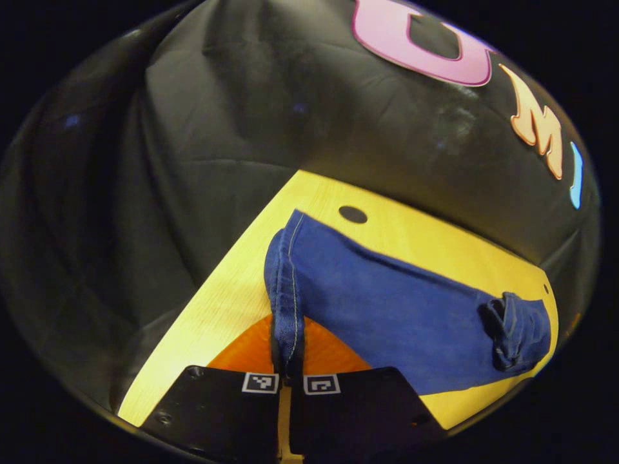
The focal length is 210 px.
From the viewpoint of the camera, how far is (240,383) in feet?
0.18

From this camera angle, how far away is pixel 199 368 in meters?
0.06

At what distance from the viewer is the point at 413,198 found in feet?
1.29

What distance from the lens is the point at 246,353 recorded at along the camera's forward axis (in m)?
0.08

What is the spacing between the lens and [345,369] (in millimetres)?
74

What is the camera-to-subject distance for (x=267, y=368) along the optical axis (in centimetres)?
7.4

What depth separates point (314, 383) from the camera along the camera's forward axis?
61mm

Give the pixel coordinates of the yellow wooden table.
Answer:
(229, 303)
